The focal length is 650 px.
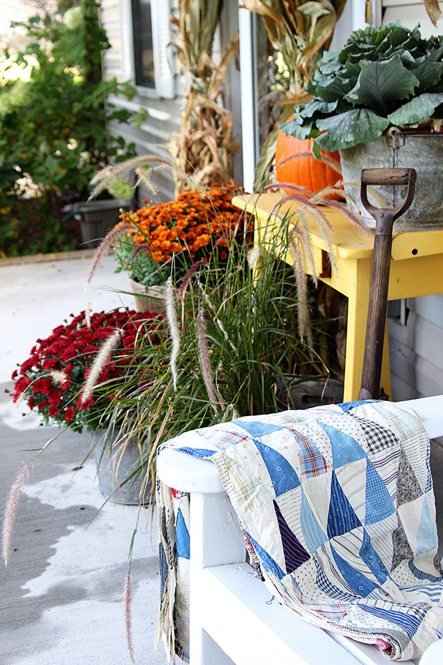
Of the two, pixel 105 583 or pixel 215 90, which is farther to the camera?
pixel 215 90

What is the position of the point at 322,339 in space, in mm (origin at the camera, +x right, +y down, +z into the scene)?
(323, 24, 2096)

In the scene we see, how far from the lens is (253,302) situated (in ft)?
5.39

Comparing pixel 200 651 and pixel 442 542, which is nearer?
pixel 200 651

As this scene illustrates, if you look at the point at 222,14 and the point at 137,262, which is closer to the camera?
the point at 137,262

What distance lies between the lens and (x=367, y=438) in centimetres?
106

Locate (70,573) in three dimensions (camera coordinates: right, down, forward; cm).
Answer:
(-41, 65, 176)

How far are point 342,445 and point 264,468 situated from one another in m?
0.15

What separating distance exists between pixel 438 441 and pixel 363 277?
93 cm

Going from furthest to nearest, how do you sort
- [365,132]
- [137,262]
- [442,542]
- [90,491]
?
[137,262], [90,491], [442,542], [365,132]

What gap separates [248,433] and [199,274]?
0.74 meters

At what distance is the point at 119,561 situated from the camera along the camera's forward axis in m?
1.80

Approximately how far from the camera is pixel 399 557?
110 cm

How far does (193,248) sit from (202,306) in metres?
0.87

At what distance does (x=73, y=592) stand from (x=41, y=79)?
505 centimetres

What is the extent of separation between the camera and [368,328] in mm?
1491

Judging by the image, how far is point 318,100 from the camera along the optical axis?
1555 mm

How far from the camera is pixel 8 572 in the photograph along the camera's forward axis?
1.79m

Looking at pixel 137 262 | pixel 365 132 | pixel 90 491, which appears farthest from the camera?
pixel 137 262

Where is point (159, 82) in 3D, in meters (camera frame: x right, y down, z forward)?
(-0.48, -1.94, 5.06)

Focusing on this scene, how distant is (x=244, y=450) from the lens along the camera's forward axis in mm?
959

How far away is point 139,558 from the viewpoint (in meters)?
1.81

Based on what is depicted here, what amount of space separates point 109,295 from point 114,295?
97mm
